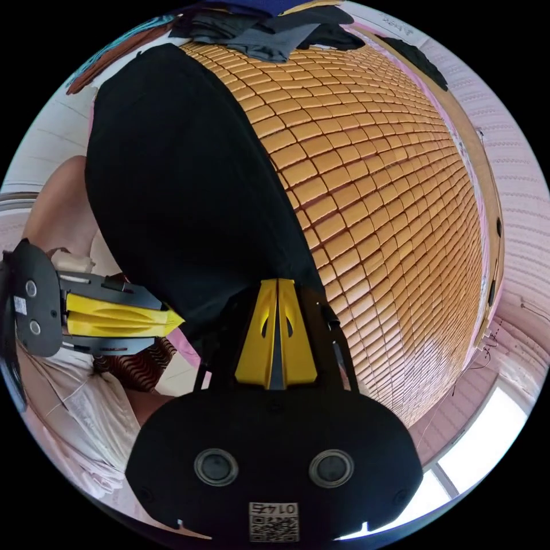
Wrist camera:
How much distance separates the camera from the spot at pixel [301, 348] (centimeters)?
6.9
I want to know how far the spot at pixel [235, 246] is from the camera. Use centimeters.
16.6
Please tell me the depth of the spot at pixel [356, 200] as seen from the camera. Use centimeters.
18.1
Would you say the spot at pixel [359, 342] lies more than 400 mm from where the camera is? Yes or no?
no
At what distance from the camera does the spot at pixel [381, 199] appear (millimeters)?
187
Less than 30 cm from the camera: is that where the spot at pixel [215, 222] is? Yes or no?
yes
